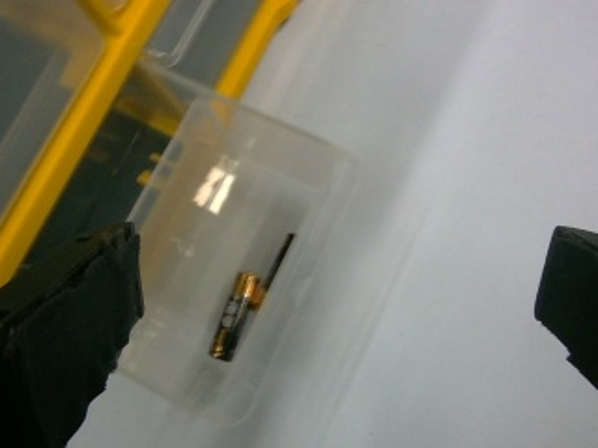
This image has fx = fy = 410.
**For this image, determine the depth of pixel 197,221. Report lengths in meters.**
About 0.269 m.

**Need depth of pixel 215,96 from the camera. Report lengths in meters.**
About 0.173 m.

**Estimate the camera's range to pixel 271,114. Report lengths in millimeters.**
About 280 mm.

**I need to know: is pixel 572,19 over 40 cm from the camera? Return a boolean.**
False

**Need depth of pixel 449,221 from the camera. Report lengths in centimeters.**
About 25.4 cm.

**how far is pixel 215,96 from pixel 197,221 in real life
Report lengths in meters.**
About 0.115 m.

